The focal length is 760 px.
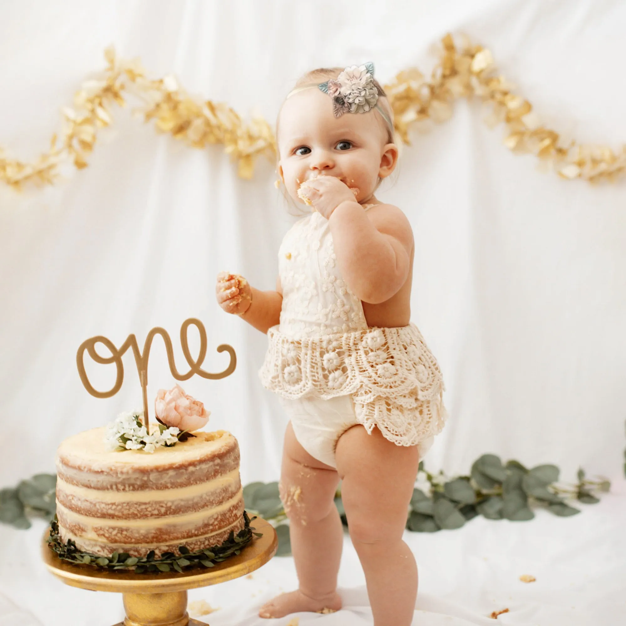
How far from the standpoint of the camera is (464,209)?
2277 millimetres

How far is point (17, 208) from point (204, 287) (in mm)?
580

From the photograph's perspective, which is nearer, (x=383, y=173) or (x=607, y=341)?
(x=383, y=173)

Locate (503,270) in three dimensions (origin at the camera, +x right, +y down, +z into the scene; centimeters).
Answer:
(58, -13, 233)

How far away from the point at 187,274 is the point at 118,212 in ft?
0.90

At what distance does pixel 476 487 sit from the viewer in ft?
7.67

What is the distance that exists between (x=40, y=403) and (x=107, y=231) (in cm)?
55

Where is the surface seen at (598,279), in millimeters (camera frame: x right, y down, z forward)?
(867, -103, 2320)

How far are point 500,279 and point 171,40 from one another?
1.22m

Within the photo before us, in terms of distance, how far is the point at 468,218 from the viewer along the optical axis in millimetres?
2271

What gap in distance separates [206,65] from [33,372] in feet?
3.42

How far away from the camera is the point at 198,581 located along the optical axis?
124cm

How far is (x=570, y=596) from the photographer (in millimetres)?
1792

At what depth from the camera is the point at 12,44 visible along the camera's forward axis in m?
2.16

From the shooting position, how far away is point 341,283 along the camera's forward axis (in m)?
1.38

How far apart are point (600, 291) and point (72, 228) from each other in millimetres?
1593

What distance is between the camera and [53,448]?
2.29 metres

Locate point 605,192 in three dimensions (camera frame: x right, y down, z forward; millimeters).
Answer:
(880, -364, 2299)

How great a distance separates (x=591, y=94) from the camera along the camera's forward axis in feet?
7.32

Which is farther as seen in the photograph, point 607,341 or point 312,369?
point 607,341

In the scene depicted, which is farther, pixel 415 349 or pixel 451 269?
pixel 451 269
